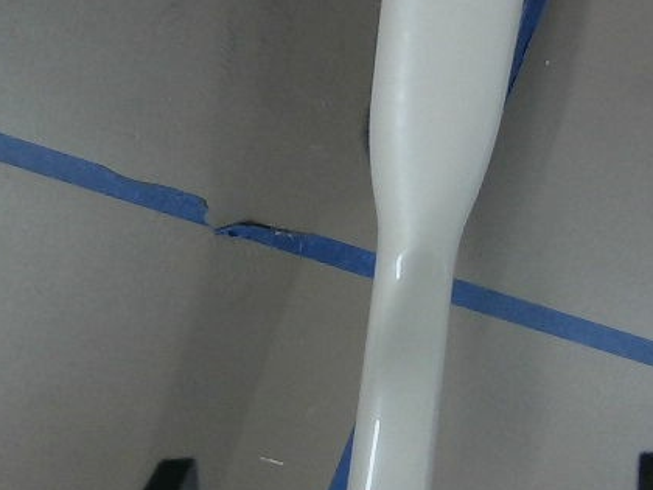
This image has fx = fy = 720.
Query: Looking at this photo, what's the depth of the spot at pixel [597, 58]?
Result: 244 millimeters
Query: What's the camera depth reading for the spot at pixel [206, 263]?
Result: 268 millimeters
Query: Could you estimate how far the spot at pixel [95, 151] is from the camera?
Result: 255 millimeters
Query: Depth of the spot at pixel [108, 425] from the viewer?
Result: 287 millimeters
Query: Am I right that the spot at pixel [639, 378] is closer to the camera than the spot at pixel [394, 336], or not?
Result: No
Query: Guess how far the spot at pixel [104, 304] is from the lens.
Result: 272 millimeters
Query: how far apart the spot at pixel [394, 336] and the spot at pixel [597, 58]
Result: 126 millimeters
Query: Not the pixel distance, the real one: how far is the spot at pixel [206, 263] from the spot at pixel [95, 151]?
Result: 55 millimeters
